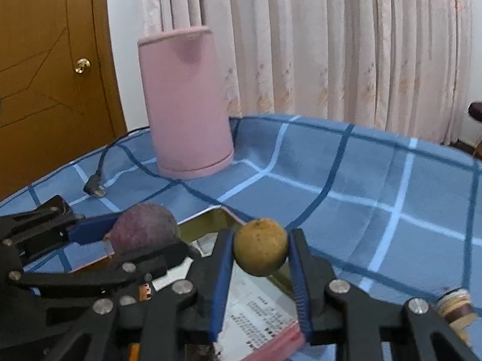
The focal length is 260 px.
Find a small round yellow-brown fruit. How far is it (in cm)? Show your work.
Position in the image: (260, 248)
Edges: (260, 218), (260, 276)
Size in the image = 276 - 218 = 58 px
True size ≈ 2.5 cm
Distance = focal length × true size / size in the image = 260 × 2.5 / 58 = 11.2 cm
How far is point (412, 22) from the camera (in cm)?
124.1
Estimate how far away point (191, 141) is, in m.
0.387
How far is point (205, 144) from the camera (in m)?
0.399
